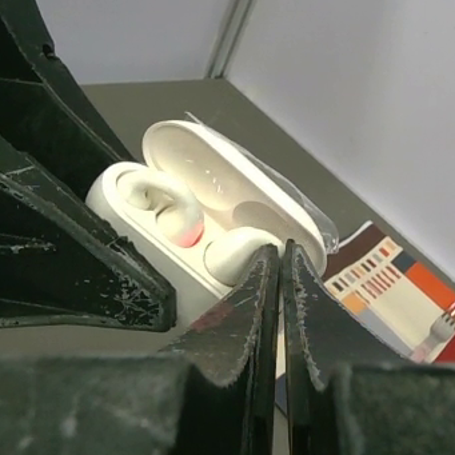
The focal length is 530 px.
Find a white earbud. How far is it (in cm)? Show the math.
Pixel: (230, 254)
Edges: (210, 272), (268, 234)
Size in the image = sqrt((268 - 210)**2 + (272 - 234)**2) = 69 px
Real size ~ 1.9 cm
Depth = focal length * real size / size in the image = 530 * 1.9 / 69 = 14.6 cm
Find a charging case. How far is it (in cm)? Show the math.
Pixel: (235, 194)
Edges: (152, 264), (267, 176)
Size in the image = sqrt((267 - 152)**2 + (264 - 176)**2) = 145 px
Real size ~ 3.9 cm
Depth = focal length * real size / size in the image = 530 * 3.9 / 145 = 14.3 cm
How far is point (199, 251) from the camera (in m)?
0.144
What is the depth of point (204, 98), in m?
0.837
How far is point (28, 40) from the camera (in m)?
0.154
